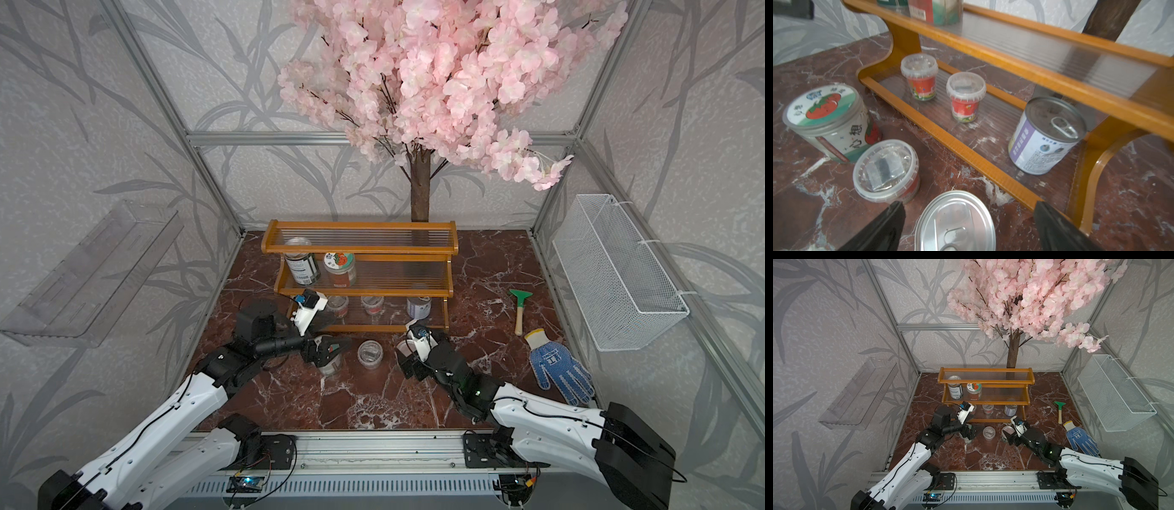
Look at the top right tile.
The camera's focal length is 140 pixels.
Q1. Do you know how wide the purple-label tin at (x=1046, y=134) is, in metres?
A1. 0.075 m

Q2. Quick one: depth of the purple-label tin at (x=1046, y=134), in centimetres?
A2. 16.2 cm

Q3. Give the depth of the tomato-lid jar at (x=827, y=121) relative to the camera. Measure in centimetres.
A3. 17.4 cm

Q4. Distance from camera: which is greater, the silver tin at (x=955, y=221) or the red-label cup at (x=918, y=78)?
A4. the red-label cup

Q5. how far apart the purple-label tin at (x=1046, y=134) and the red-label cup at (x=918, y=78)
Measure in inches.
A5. 8.8 in

